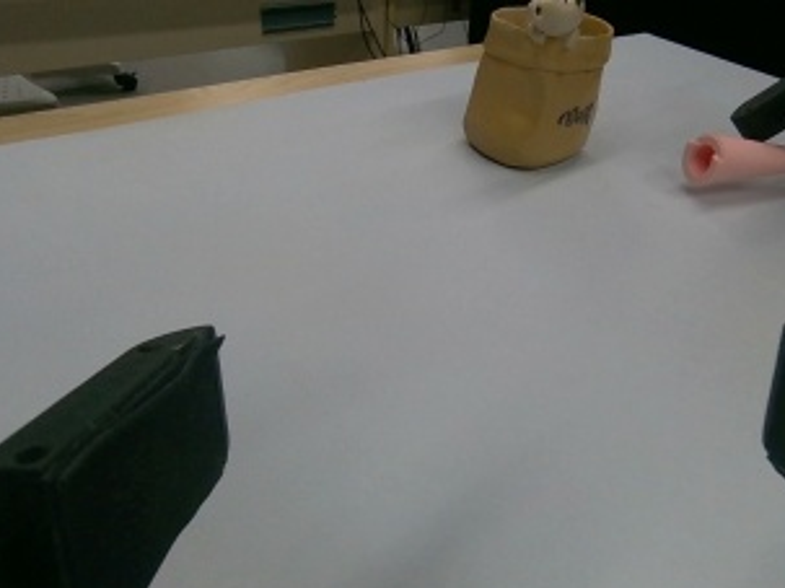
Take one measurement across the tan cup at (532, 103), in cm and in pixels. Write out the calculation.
Actual size ~ 7.4 cm
Edge pixels: (516, 167), (549, 37)
Size in the image = sqrt((549 - 516)**2 + (167 - 37)**2) = 134 px
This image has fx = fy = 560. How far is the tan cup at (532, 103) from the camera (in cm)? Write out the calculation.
Depth = focal length * actual size / size in the image = 560 * 7.4 / 134 = 30.9 cm
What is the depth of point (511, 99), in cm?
32.6
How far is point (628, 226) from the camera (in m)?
0.311
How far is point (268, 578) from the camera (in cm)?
14.9
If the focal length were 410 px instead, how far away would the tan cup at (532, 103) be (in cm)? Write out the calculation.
Depth = focal length * actual size / size in the image = 410 * 7.4 / 134 = 22.6 cm
